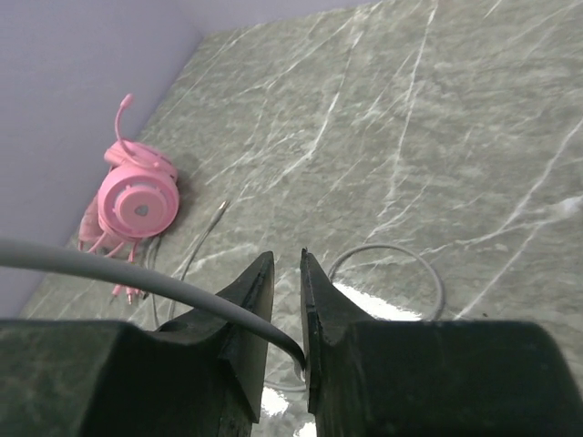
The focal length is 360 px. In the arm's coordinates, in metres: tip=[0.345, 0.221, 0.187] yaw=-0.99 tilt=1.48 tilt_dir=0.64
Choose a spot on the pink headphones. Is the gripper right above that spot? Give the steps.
Pink headphones: pixel (134, 205)
Spot straight below the gripper: (416, 349)
Gap right in the image ≈ -0.314 m
Gap up in the image ≈ 0.203 m
Image right, in the arm's axes = (cos(yaw), sin(yaw)) = (cos(-0.99), sin(-0.99)) = (0.549, -0.836)
Image up, in the arm's axes = (-sin(yaw), cos(yaw)) = (0.836, 0.549)
Move = gap right · image right + gap up · image up = -0.314 · (0.549, -0.836) + 0.203 · (0.836, 0.549) = (-0.003, 0.374) m
Target = tip + move = (0.345, 0.221) + (-0.003, 0.374) = (0.342, 0.595) m
Length of the move = √((-0.003)² + 0.374²) = 0.374 m
Lined up (within 0.02 m)? 0.374 ≥ 0.02, so no
